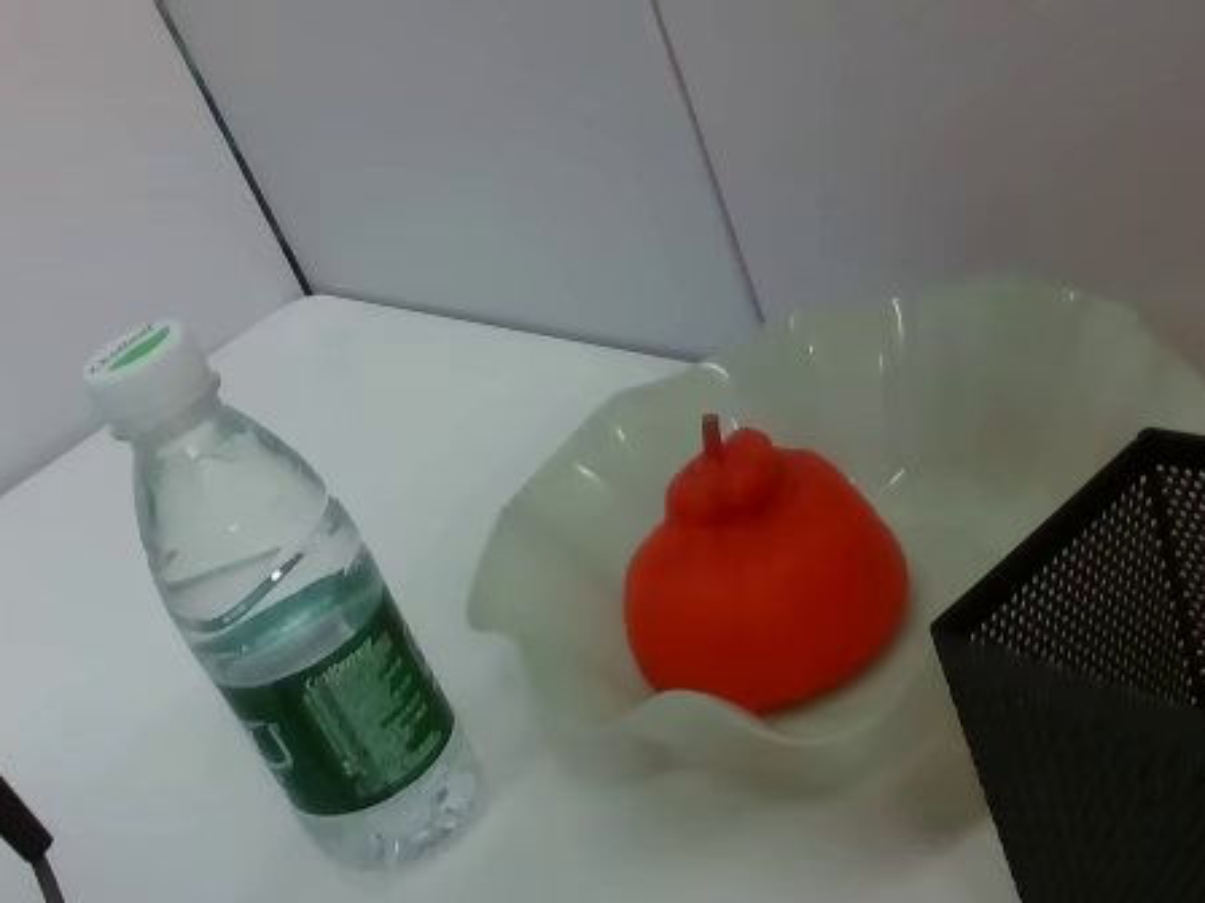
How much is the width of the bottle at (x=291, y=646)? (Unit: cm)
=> 5.6 centimetres.
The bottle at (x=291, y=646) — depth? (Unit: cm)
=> 45.3 centimetres.
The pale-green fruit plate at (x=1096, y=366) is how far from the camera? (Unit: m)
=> 0.478 metres.
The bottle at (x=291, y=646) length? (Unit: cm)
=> 17.6 centimetres.
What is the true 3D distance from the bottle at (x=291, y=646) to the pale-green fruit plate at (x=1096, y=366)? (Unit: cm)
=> 24.7 centimetres.
